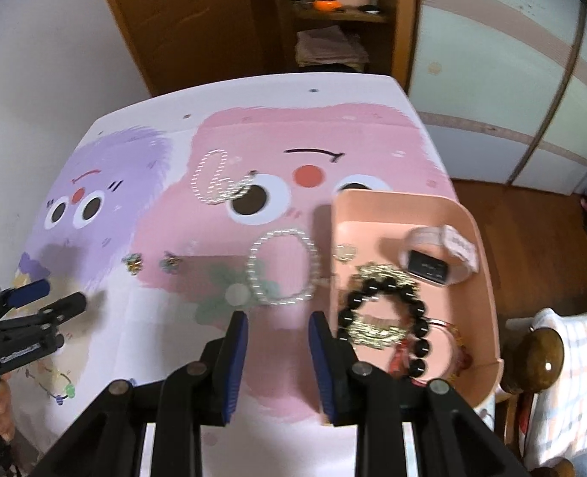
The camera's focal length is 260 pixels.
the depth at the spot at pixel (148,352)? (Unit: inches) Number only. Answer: 7.7
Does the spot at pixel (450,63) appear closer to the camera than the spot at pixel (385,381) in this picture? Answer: Nope
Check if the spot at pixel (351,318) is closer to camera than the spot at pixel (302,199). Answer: Yep
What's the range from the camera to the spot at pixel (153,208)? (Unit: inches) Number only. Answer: 11.0
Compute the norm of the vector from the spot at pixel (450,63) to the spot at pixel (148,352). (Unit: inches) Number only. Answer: 40.3
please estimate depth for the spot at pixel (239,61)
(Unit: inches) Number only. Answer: 46.6
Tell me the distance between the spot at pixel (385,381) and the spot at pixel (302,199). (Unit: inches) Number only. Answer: 8.5
